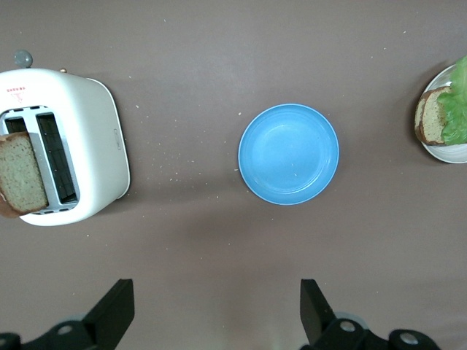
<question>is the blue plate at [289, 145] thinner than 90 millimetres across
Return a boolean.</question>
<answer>false</answer>
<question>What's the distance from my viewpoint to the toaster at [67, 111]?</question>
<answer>From where the picture was taken, the toaster at [67, 111] is about 382 millimetres away.</answer>
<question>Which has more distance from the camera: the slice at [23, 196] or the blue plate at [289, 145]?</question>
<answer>Comparing the slice at [23, 196] and the blue plate at [289, 145], the more distant object is the blue plate.</answer>
